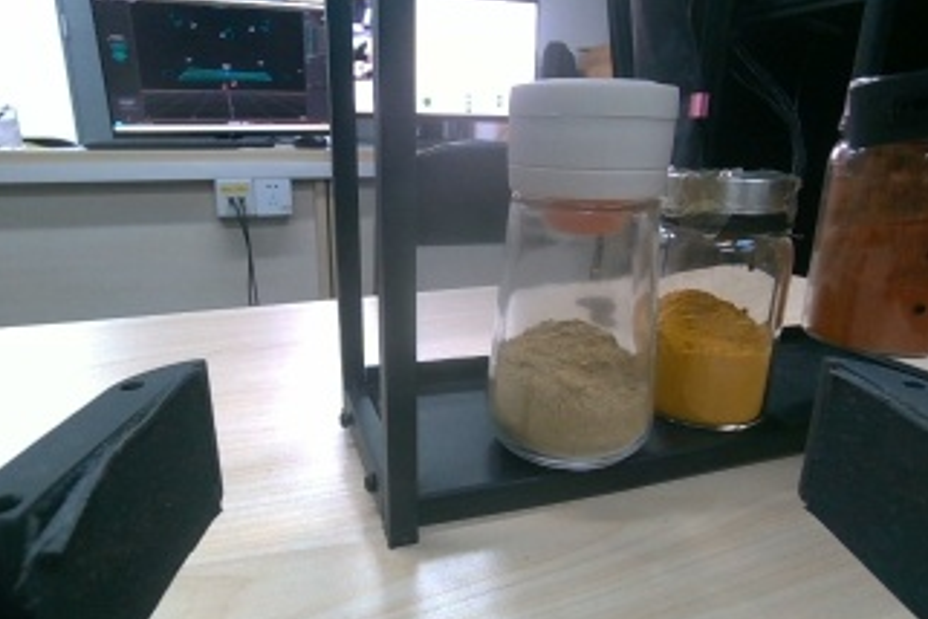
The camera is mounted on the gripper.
what length is the white-capped jar near (591,131)
A) 3.9 inches
B) 2.5 inches
C) 5.9 inches
Answer: C
Estimate how far from the lens the monitor near (203,67) is.
A) 32.9 inches
B) 7.8 inches
C) 16.0 inches
D) 67.9 inches
Answer: D
Hey, how wide's the white-capped jar near (591,131)?
A) 2.3 inches
B) 1.1 inches
C) 0.5 inches
Answer: A
Range to the white-capped jar near (591,131)?
A) 9.1 inches
B) 17.4 inches
C) 2.5 inches
D) 4.7 inches
Answer: A
